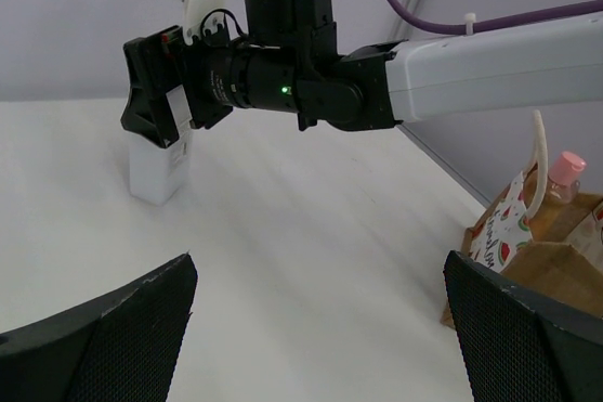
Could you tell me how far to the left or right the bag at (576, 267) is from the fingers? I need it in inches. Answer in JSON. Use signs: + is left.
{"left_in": -10}
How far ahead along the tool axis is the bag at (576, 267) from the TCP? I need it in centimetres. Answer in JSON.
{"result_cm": 15}
